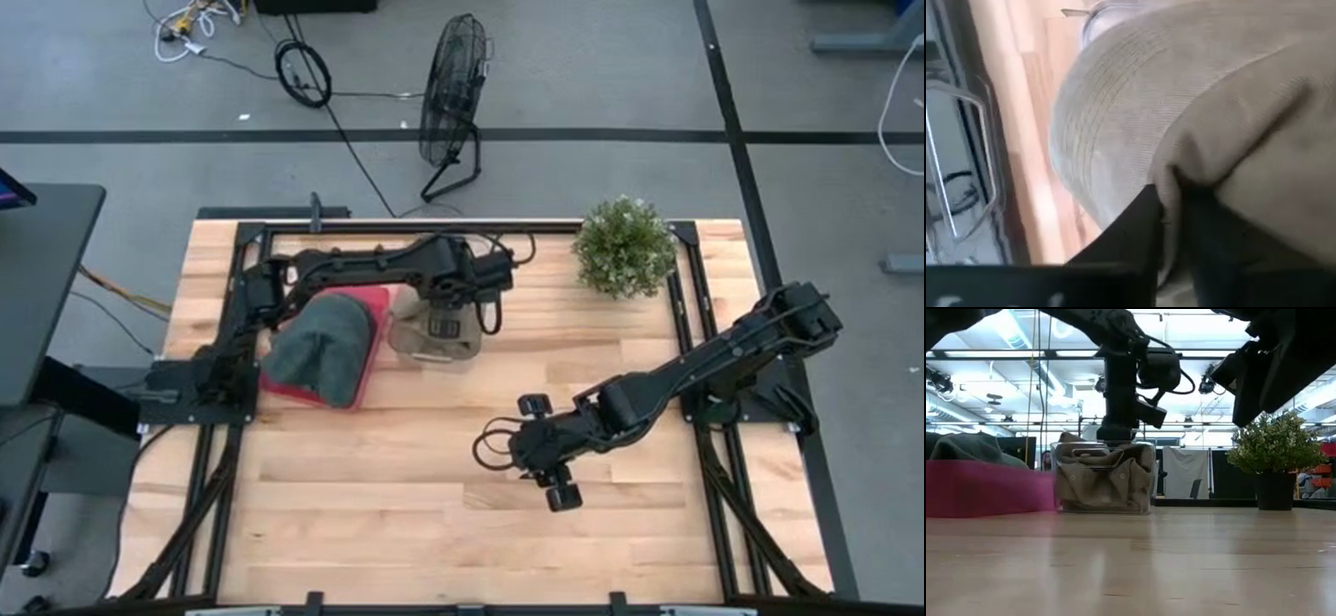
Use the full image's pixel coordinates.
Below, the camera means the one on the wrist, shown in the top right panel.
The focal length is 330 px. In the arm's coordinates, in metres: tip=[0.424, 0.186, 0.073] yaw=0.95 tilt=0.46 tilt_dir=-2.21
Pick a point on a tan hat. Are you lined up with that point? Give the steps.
Tan hat: pixel (1302, 134)
Where the gripper would land: (1231, 133)
Offset right in the image ≈ 0.035 m
Offset up in the image ≈ 0.027 m
Image right, in the arm's axes = (cos(yaw), sin(yaw)) = (cos(0.95), sin(0.95)) = (0.582, 0.813)
Image up, in the arm's axes = (-sin(yaw), cos(yaw)) = (-0.813, 0.582)
Move = offset right * image right + offset up * image up = 0.035 * (0.582, 0.813) + 0.027 * (-0.813, 0.582) = (-0.002, 0.044) m
Goal = tip + move = (0.424, 0.186) + (-0.002, 0.044) = (0.422, 0.230) m
Length of the move = sqrt((-0.002)^2 + 0.044^2) = 0.044 m
Lined up (within 0.02 m)? 0.044 >= 0.02, so no
